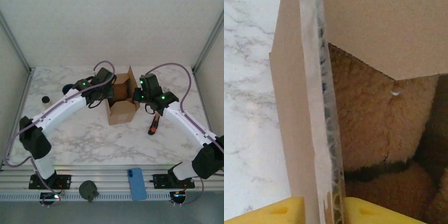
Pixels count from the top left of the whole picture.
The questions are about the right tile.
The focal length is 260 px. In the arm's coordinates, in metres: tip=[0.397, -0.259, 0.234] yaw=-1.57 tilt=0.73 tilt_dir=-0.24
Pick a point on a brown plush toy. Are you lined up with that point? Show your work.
Brown plush toy: pixel (387, 133)
Spot straight below the gripper: (286, 190)
Gap right in the image ≈ 0.061 m
Gap up in the image ≈ 0.045 m
Image right, in the arm's axes = (cos(yaw), sin(yaw)) = (cos(-1.57), sin(-1.57)) = (0.001, -1.000)
Image up, in the arm's axes = (-sin(yaw), cos(yaw)) = (1.000, 0.001)
Move = gap right × image right + gap up × image up = 0.061 × (0.001, -1.000) + 0.045 × (1.000, 0.001) = (0.045, -0.061) m
Goal = tip + move = (0.397, -0.259) + (0.045, -0.061) = (0.442, -0.320) m
Length of the move = √(0.045² + (-0.061)²) = 0.076 m
Lined up (within 0.02 m)? 0.076 ≥ 0.02, so no
